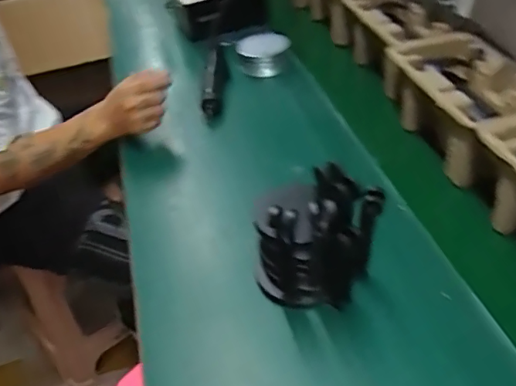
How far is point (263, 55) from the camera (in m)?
0.90
